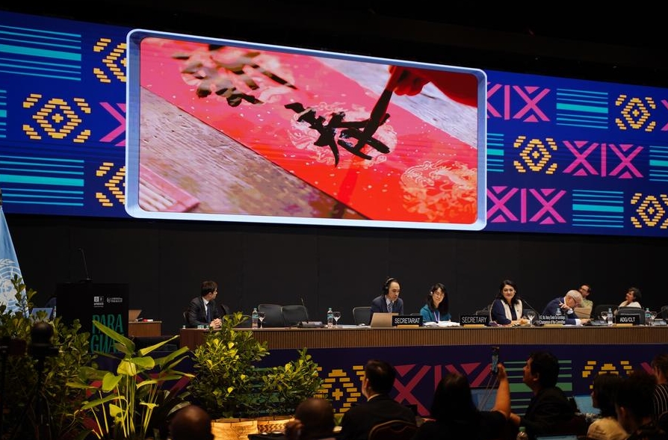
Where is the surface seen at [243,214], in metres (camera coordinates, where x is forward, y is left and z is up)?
(8.74, 0.98, 0.07)

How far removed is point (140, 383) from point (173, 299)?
5281 millimetres

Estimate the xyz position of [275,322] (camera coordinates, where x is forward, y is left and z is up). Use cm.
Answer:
(766, 56, -98)

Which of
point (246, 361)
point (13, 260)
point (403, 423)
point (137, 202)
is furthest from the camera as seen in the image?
point (137, 202)

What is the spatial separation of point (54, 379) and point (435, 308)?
459 cm

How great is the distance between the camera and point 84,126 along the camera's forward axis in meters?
8.09

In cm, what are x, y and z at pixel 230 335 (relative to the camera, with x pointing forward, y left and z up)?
(442, 57, -64)

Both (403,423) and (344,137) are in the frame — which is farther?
(344,137)

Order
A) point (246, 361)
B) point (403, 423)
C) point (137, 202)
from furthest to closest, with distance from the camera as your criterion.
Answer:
point (137, 202) > point (246, 361) > point (403, 423)

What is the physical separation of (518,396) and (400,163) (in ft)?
12.4

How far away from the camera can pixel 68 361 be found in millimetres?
3750

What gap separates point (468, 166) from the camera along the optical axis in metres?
9.75

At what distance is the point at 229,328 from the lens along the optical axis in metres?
4.47

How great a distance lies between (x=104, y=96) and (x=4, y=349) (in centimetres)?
561

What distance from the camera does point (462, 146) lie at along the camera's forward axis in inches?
383

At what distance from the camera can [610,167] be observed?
34.3 ft

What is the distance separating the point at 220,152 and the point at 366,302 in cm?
257

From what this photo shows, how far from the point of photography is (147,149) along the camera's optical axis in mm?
8312

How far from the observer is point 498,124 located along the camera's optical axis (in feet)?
32.8

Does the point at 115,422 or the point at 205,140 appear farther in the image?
the point at 205,140

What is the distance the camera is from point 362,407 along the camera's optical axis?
3283mm

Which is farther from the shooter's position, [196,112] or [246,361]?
[196,112]

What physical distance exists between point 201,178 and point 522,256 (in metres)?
4.35
